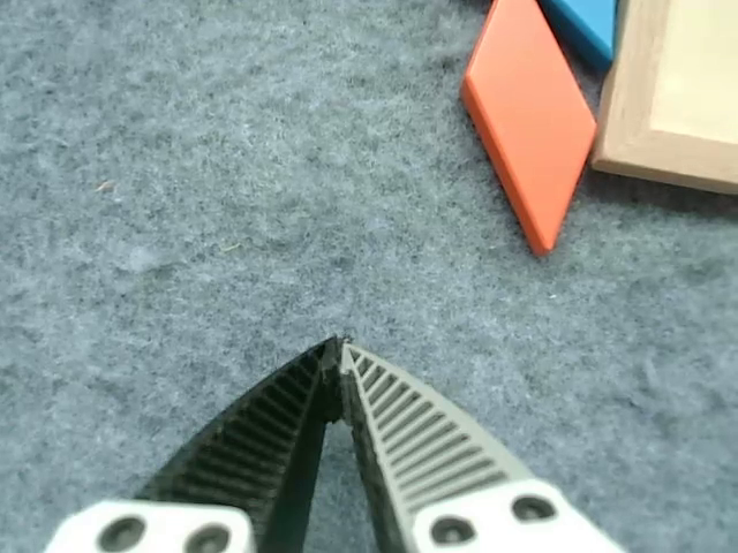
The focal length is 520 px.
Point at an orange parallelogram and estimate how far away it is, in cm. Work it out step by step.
Location: (531, 110)
Endpoints: (483, 144), (583, 98)
Size in the image = √((583 - 483)² + (144 - 98)²) = 110 px
Physical size ≈ 2.6 cm
Distance from the camera = focal length × physical size / size in the image = 520 × 2.6 / 110 = 12.3 cm
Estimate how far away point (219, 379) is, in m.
0.136
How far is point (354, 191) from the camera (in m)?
0.137
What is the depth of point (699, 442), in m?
0.125
